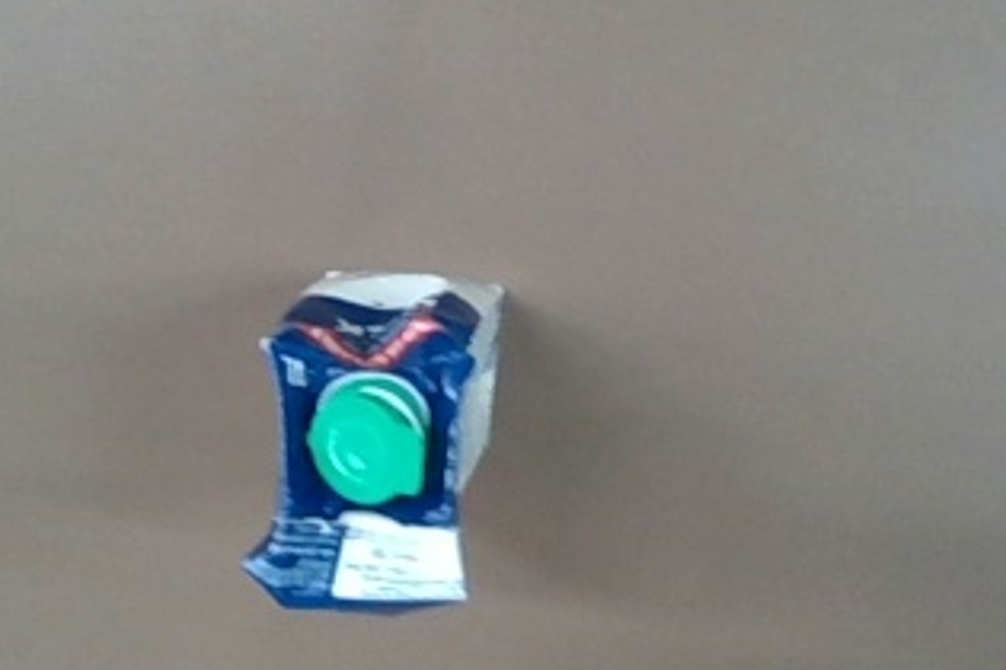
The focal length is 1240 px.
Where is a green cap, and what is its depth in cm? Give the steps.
Pixel: (368, 429)
Edge pixels: (368, 374), (368, 505)
Size in the image = 505 − 374 = 131 px
True size ≈ 3.5 cm
Distance = focal length × true size / size in the image = 1240 × 3.5 / 131 = 33.1 cm
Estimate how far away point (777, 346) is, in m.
0.520
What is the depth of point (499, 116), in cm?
51.4
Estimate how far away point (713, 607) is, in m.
0.537
